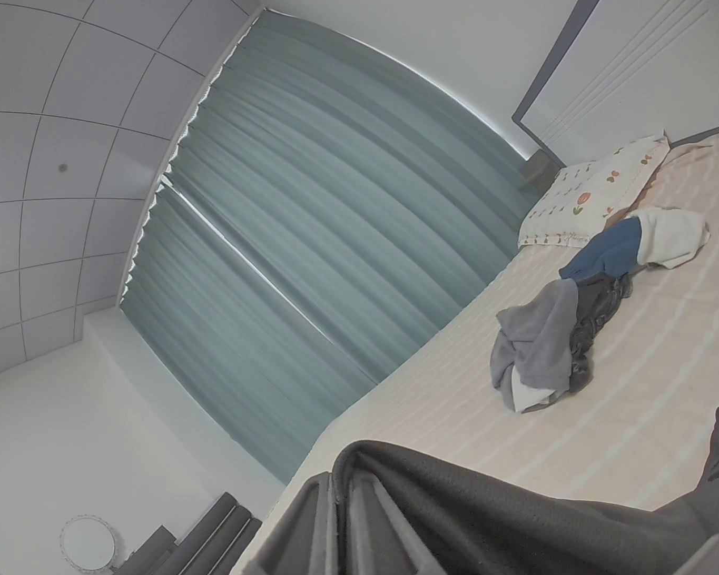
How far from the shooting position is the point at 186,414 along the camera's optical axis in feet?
7.147

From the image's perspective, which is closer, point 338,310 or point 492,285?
point 492,285

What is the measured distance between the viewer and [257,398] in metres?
2.156

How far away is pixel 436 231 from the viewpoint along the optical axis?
5.357 feet

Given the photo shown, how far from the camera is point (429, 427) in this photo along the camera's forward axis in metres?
0.657

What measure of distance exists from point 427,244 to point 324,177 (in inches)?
30.84

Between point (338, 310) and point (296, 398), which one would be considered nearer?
point (338, 310)

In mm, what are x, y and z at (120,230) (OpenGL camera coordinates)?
(-2199, 628, -2011)

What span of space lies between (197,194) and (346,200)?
4.192 ft

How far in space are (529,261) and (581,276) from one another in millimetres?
581

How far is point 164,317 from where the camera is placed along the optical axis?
231.4cm

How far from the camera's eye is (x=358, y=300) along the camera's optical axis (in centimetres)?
180.7

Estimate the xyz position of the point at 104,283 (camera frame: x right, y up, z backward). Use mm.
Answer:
(-2615, 155, -2133)

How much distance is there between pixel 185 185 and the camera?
2.019 meters

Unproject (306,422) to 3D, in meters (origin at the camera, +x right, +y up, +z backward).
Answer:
(-0.431, -1.118, -2.063)

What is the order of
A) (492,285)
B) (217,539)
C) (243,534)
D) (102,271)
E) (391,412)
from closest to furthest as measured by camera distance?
(391,412) → (492,285) → (217,539) → (243,534) → (102,271)

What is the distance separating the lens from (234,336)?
2113mm

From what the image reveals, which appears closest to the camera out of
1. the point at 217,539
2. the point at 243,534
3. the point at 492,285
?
the point at 492,285

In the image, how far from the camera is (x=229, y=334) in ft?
6.959

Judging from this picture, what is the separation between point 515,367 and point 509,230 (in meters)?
1.346

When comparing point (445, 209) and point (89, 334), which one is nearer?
point (445, 209)

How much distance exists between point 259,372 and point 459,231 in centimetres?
183.6

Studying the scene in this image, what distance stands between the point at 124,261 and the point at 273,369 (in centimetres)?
200.0
